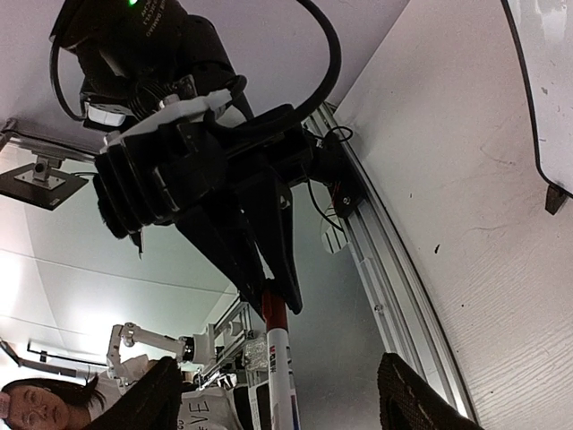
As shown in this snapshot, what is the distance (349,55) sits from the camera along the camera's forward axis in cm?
60.2

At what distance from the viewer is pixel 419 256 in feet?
1.307

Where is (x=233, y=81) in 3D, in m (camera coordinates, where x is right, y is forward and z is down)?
(-0.028, 0.174, -0.082)

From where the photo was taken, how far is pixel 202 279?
5.891ft

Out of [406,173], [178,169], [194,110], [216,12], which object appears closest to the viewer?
[178,169]

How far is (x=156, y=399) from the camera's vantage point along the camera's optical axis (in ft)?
0.251

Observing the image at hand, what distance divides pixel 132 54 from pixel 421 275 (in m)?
0.407

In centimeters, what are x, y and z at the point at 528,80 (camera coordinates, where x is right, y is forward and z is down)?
(19.2, 16.8, -10.5)

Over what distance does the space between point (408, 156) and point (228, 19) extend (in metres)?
0.422

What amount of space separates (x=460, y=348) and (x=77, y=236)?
1640 millimetres

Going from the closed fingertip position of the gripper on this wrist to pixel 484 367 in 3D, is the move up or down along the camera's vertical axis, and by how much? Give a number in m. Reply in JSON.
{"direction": "down", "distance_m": 0.121}

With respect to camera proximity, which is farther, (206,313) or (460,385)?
(206,313)

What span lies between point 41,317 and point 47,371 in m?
1.269

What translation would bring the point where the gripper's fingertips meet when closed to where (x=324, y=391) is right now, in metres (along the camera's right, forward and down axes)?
(0.078, 0.398, 0.265)

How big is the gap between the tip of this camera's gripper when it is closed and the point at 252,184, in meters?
0.088

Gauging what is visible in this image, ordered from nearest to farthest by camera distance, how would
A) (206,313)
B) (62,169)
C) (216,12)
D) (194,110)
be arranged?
(194,110) < (216,12) < (62,169) < (206,313)

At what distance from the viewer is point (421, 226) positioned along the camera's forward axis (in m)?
0.406

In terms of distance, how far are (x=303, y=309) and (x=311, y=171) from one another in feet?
0.920

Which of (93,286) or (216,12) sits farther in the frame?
(93,286)

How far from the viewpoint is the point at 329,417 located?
18.14 inches

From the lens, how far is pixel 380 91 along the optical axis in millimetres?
537

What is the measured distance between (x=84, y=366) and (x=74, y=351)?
0.390m

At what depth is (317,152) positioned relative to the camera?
0.558 metres

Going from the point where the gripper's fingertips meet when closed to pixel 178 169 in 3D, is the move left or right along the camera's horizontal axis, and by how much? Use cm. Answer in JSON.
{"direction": "left", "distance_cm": 2.8}

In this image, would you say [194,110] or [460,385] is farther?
[460,385]

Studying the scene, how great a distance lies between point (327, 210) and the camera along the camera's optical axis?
61.0 cm

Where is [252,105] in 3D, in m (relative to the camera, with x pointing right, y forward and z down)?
(-0.063, 0.665, -0.249)
